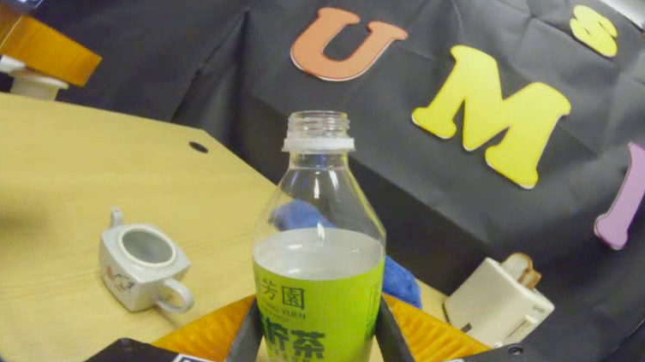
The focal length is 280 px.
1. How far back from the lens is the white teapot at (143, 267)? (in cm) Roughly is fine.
16
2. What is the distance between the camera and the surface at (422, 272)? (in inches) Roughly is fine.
26
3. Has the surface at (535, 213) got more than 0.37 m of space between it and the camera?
Yes.
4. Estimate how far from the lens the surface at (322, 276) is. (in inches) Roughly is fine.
4
